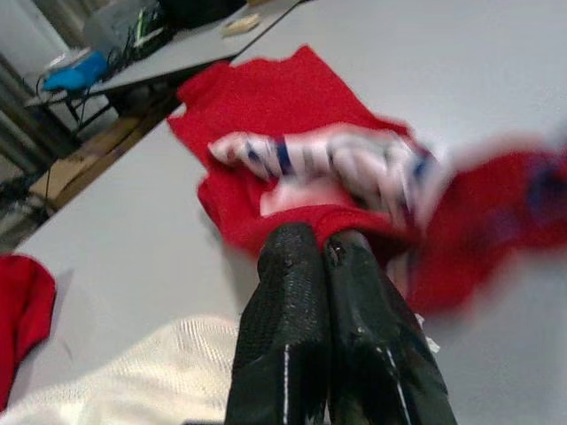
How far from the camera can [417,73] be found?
353 mm

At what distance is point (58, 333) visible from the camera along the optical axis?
0.995 feet

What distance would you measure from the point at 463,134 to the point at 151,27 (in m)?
1.20

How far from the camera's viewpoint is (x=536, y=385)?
141 mm

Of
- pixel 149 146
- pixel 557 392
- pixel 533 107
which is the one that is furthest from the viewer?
pixel 149 146

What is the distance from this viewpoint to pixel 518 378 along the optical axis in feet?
0.47

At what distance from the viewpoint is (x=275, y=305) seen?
0.06m

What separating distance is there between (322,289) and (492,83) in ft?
1.00

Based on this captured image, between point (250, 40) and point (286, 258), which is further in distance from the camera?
point (250, 40)

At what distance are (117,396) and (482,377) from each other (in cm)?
18.2

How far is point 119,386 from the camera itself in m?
0.20

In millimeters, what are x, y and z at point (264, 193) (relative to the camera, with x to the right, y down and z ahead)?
(-14, -16, 266)

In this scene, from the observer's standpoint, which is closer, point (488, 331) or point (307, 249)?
point (307, 249)

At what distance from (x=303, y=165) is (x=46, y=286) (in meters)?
0.28

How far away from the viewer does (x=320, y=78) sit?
41.7 centimetres

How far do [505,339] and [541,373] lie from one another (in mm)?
17

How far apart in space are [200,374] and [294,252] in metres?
0.15

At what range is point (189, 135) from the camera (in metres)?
0.46

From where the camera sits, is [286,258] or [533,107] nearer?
[286,258]

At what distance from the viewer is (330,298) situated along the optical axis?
65 mm

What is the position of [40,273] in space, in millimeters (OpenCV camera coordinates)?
(-239, 58, 348)

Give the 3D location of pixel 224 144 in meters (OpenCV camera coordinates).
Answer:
(-0.052, -0.062, 0.316)

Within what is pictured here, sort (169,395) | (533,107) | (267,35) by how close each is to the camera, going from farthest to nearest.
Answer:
1. (267,35)
2. (533,107)
3. (169,395)
